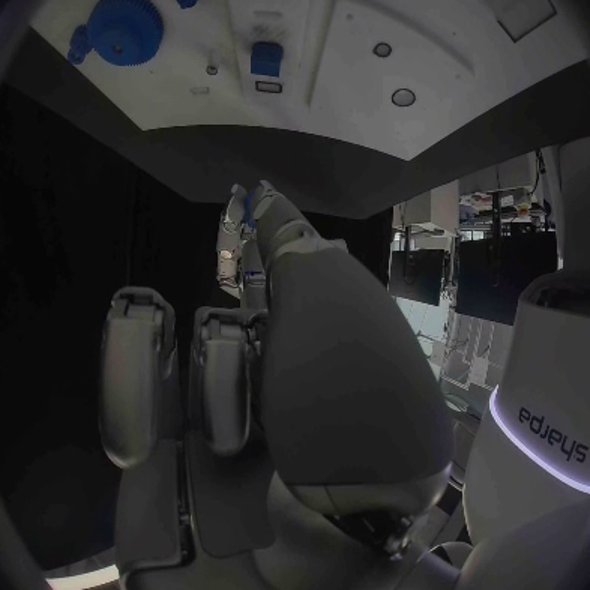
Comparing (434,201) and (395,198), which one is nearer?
(395,198)

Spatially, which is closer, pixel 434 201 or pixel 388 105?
pixel 388 105

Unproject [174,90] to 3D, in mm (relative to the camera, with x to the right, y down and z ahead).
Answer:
(-128, -175, 148)

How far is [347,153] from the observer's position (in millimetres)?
276

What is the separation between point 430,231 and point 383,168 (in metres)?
1.842

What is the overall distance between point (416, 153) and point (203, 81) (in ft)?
0.912

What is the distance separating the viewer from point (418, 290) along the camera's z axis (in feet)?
5.239

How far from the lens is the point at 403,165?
0.273m

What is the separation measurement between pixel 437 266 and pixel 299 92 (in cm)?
174.5

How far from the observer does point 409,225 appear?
166.1cm

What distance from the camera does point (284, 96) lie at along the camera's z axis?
0.164m

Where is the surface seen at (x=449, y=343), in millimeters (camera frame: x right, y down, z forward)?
(1995, 507, 2137)

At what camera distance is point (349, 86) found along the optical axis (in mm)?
143

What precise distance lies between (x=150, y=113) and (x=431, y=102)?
0.317 meters

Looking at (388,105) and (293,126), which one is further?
(293,126)

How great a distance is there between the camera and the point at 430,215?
146.8 centimetres

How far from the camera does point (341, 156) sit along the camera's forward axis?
0.289 m

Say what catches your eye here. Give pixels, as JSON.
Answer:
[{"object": "small square block", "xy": [266, 60]}, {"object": "blue gear-like wheel", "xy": [116, 30]}]
